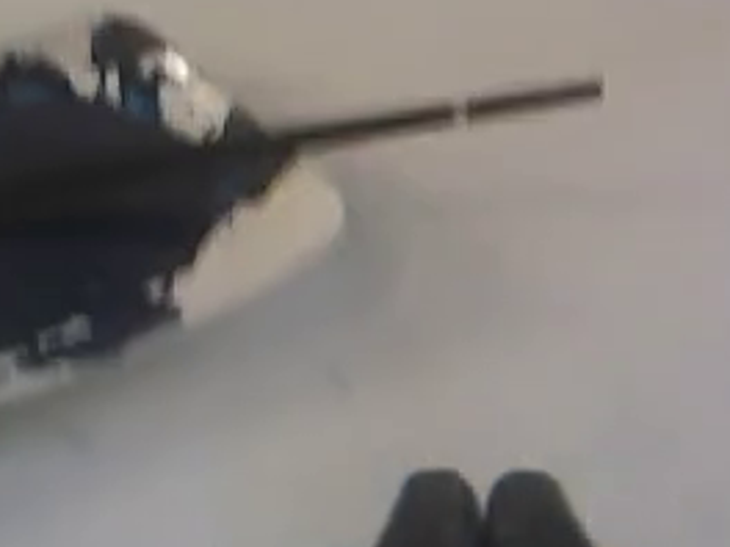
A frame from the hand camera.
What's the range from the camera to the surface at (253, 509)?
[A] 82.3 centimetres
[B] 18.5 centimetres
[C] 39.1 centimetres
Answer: C
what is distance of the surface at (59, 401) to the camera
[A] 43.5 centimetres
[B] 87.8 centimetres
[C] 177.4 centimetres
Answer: A
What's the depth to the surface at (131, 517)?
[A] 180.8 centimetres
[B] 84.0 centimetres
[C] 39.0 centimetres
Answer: C
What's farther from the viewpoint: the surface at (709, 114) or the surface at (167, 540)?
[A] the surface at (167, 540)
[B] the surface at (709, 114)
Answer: B
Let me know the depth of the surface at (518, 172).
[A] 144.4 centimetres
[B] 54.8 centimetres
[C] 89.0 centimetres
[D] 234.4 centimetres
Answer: B
